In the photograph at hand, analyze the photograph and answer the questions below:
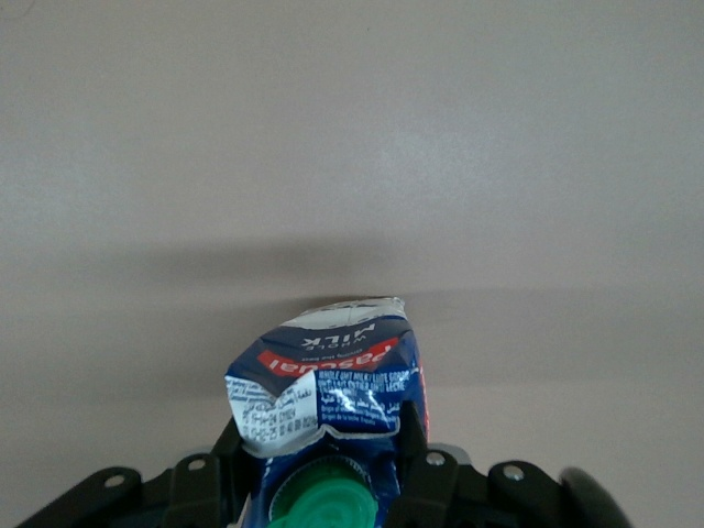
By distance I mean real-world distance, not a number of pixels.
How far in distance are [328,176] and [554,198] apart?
179mm

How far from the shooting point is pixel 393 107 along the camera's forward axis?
1.064 ft

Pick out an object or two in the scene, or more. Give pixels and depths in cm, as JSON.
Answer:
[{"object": "milk", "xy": [326, 385], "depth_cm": 12.7}]

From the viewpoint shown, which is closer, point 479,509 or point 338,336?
point 479,509

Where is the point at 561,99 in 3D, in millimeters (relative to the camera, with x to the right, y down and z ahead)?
(158, -127, 322)

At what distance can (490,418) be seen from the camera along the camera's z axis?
35.9 cm

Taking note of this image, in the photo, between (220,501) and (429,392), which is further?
(429,392)

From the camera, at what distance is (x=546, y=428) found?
360 millimetres

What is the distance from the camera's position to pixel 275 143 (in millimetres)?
329

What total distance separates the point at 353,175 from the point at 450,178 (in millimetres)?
75

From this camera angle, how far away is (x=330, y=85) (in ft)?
1.057

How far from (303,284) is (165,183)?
13.4 centimetres

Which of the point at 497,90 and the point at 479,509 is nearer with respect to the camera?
the point at 479,509

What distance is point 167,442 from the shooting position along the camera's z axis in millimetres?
364

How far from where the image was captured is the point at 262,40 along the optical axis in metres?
0.318

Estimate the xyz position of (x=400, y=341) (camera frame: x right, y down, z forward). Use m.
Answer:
(0.017, 0.028, 0.156)

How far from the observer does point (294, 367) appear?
0.443 feet

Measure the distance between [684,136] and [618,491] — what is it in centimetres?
30.0
